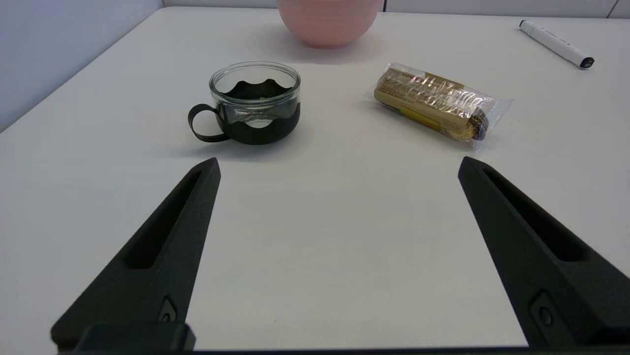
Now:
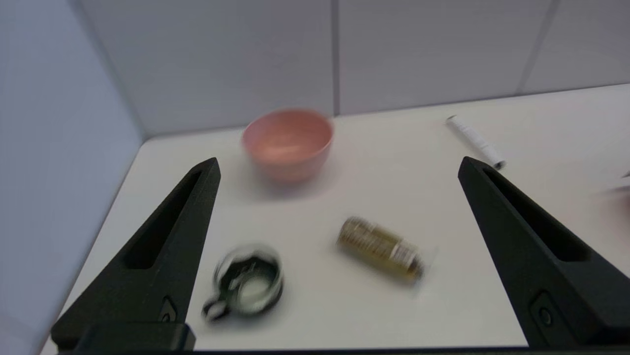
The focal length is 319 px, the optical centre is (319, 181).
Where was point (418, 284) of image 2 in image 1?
[474, 147]
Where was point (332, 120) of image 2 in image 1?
[379, 13]
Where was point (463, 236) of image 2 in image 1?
[536, 114]
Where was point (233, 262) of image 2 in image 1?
[241, 82]
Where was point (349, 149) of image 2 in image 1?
[396, 34]
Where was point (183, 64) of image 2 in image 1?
out of view
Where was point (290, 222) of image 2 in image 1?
[316, 79]
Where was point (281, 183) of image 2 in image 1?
[312, 50]
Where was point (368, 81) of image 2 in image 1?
out of view
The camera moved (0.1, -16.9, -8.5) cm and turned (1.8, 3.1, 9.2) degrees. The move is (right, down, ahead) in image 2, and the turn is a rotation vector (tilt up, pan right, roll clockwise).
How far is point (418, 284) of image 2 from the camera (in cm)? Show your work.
Same point in image 1: (474, 147)
Lens distortion: small
Without the rotation = (474, 147) rotated by (-1.8, -3.1, -9.2) degrees = (446, 135)
Disparity in y = 135 - 284 = -149 px
Pixels from centre = 135 - 181 = -46 px
Depth = (focal length * move down - pixels from centre * move ahead) / disparity = (319 * (-16.9) - (-46) * (-8.5)) / (-149) = (-5391.1 - 391) / (-149) = -5782.1 / (-149) = 38.8 cm
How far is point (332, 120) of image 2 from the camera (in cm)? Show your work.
Same point in image 1: (379, 13)
Lens distortion: small
Without the rotation = (379, 13) rotated by (-1.8, -3.1, -9.2) degrees = (334, 21)
Disparity in y = 21 - 120 = -99 px
Pixels from centre = 21 - 181 = -160 px
Depth = (focal length * move down - pixels from centre * move ahead) / disparity = (319 * (-16.9) - (-160) * (-8.5)) / (-99) = (-5391.1 - 1360) / (-99) = -6751.1 / (-99) = 68.2 cm
